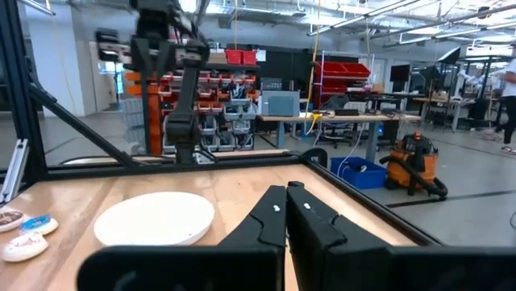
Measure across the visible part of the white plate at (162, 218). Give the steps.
Real span ≈ 19.4 cm
Edge pixels: (96, 220), (212, 217)
Apparent span = √((212 − 96)² + (220 − 217)²) = 116 px
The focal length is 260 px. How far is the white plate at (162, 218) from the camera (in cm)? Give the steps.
Depth = focal length × real span ÷ apparent span = 260 × 19.4 ÷ 116 = 43.5 cm
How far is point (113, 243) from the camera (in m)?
0.387
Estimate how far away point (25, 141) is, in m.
0.622
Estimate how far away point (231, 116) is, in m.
2.402
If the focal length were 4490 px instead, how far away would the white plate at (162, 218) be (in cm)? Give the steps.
Depth = focal length × real span ÷ apparent span = 4490 × 19.4 ÷ 116 = 750.9 cm
